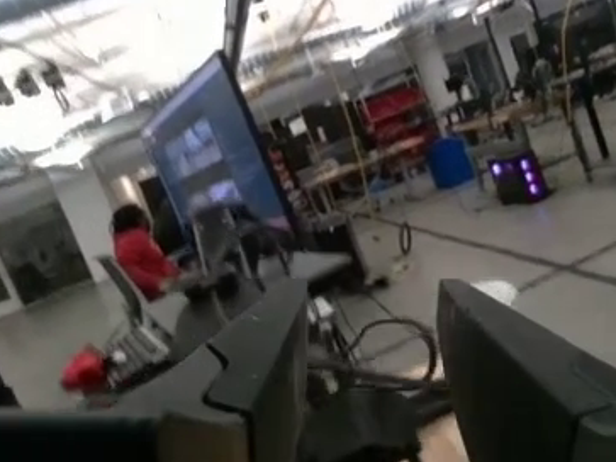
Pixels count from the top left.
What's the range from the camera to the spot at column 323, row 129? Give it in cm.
About 538.0 centimeters

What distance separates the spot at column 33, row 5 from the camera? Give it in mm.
About 3402 millimeters

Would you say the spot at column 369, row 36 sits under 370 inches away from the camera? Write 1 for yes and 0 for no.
1

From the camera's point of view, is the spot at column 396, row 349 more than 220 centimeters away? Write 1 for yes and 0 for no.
1

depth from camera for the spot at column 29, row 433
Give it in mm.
About 36 millimeters

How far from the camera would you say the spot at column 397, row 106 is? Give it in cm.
About 540.3 centimeters

